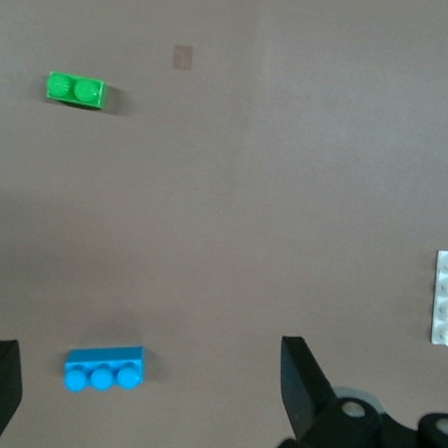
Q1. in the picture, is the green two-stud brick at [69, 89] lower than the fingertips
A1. No.

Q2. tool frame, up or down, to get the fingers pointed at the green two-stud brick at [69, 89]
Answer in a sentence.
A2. In the end effector's frame, pointing straight at the green two-stud brick at [69, 89] requires the gripper to move up.

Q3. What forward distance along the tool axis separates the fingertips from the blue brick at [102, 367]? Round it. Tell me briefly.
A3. 37 centimeters or so.

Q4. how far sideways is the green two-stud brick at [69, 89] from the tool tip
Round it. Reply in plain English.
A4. Roughly 12 centimeters to the left for the green two-stud brick at [69, 89].

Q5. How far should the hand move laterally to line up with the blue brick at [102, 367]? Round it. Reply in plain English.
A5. 9 centimeters to the left to line up with the blue brick at [102, 367].

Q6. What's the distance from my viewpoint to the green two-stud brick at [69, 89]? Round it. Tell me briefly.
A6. Approximately 51 centimeters.

